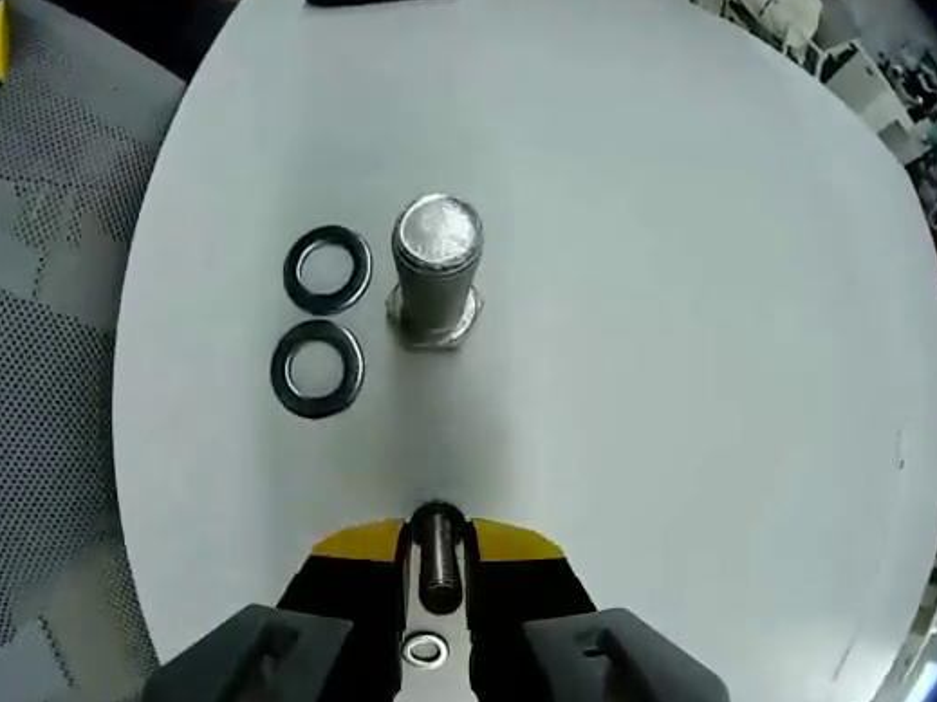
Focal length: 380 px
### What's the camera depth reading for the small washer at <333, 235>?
14.4 centimetres

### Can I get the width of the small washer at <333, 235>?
3.6 centimetres

